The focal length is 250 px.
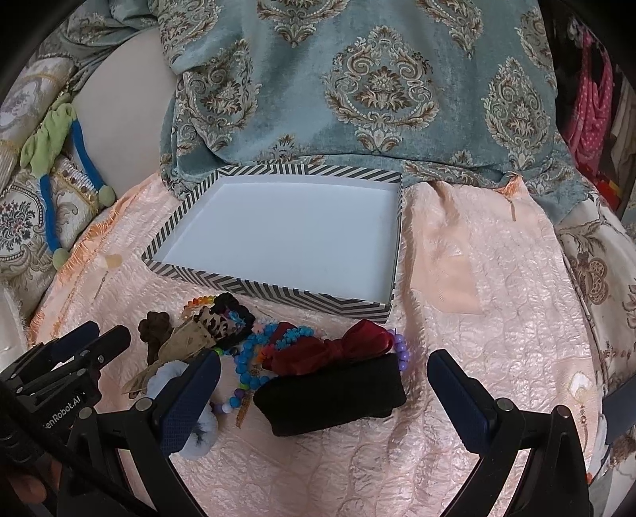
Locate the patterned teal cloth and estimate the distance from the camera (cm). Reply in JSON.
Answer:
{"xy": [358, 88], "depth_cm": 32.3}

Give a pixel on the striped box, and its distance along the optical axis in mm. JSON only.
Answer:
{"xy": [274, 294], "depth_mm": 237}

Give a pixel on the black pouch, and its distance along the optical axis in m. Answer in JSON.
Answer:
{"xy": [334, 398], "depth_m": 0.154}

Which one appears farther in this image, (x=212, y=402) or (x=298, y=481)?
(x=212, y=402)

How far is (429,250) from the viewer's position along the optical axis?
0.28m

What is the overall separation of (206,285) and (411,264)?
234 millimetres

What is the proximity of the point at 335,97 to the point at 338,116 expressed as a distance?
38 millimetres

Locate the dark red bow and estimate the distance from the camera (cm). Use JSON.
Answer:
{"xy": [342, 350], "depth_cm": 17.5}

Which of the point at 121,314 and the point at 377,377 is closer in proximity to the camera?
the point at 377,377

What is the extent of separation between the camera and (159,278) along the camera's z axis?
0.29 metres

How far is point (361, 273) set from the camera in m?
0.26

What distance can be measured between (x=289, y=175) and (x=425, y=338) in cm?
32.1

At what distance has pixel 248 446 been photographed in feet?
0.54

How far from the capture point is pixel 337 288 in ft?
0.84

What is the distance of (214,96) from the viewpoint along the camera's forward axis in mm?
352

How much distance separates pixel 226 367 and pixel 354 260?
0.18 meters

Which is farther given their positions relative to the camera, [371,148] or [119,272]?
[371,148]

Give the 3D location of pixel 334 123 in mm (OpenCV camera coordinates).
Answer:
(25, -276, 362)

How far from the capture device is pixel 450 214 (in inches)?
12.13

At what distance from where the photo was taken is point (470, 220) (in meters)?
0.30

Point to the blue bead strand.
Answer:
(248,344)

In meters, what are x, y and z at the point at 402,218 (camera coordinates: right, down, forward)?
(0.107, -0.082, 0.298)
